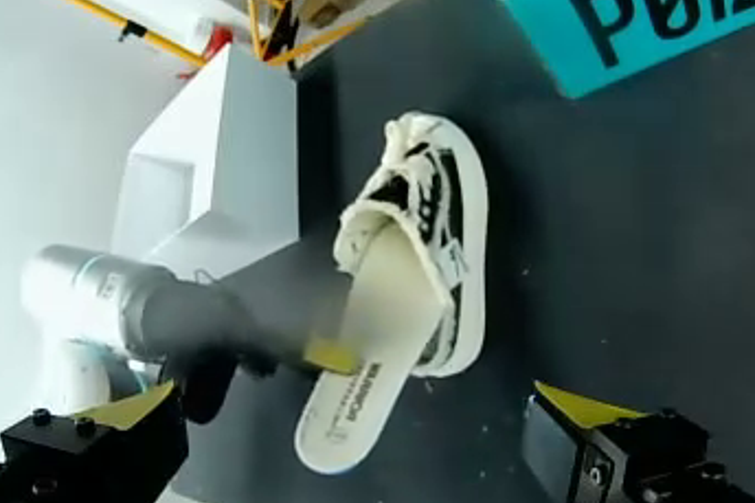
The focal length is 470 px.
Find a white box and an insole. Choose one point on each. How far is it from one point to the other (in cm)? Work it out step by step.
White box: pixel (196, 187), depth ≈ 89.8 cm
Insole: pixel (391, 308), depth ≈ 36.0 cm
Gap in the image plane ≈ 38.5 cm
Depth gap = 89.8 − 36.0 = 53.8 cm
Distance = √(gap in the image plane² + depth gap²) = √(38.5² + 53.8²) = 66.2 cm
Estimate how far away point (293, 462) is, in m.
0.521
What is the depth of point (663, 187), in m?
0.321
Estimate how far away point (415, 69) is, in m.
0.558
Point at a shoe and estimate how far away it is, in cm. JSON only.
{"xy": [426, 187], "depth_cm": 39.2}
